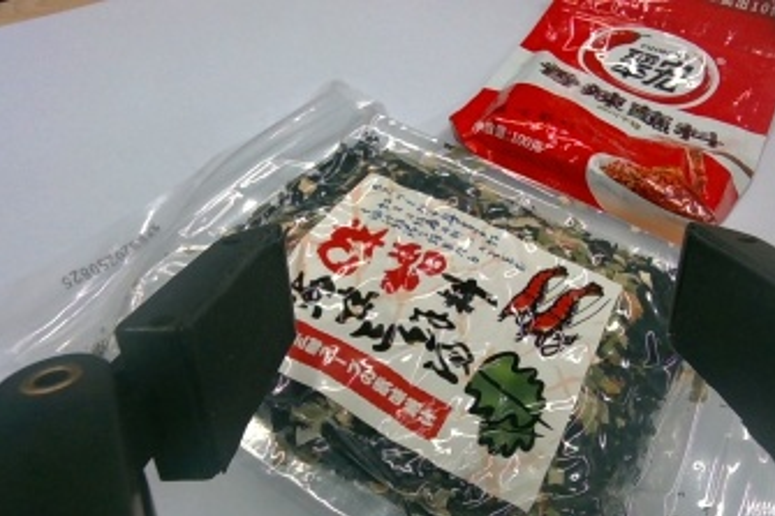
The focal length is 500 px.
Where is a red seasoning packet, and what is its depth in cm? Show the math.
Pixel: (623, 109)
Endpoints: (525, 39), (764, 134)
Size in pixels = √((764 - 525)² + (134 - 39)²) = 257 px
True size ≈ 15.6 cm
Depth = focal length × true size / size in pixels = 500 × 15.6 / 257 = 30.4 cm
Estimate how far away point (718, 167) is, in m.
0.250
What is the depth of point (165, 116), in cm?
26.0
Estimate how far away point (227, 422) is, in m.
0.077
